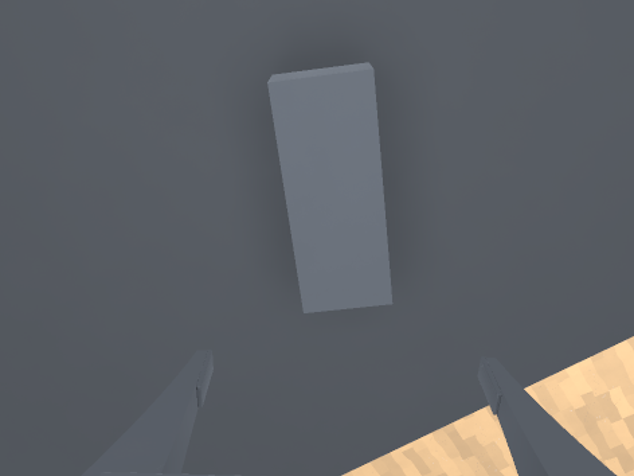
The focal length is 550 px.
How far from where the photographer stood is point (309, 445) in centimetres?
42.6

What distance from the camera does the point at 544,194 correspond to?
1.121 ft

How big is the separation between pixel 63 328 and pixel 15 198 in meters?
0.098

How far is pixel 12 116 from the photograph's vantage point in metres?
0.325

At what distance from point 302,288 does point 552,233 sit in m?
0.165

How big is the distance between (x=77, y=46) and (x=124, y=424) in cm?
27.4

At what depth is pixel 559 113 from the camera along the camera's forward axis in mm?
322

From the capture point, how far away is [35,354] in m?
0.393

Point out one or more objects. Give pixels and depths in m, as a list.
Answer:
- block [333,184]: 0.307 m

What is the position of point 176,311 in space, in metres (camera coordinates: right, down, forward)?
(-0.097, 0.051, 0.378)

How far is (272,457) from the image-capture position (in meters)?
0.431

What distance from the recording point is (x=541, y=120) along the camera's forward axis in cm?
32.3

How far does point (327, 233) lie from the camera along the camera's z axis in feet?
1.047

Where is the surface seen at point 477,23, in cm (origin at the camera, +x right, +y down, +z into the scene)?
(8.9, -11.8, 30.2)

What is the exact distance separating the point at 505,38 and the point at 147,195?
0.232m

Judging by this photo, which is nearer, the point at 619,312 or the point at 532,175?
the point at 532,175
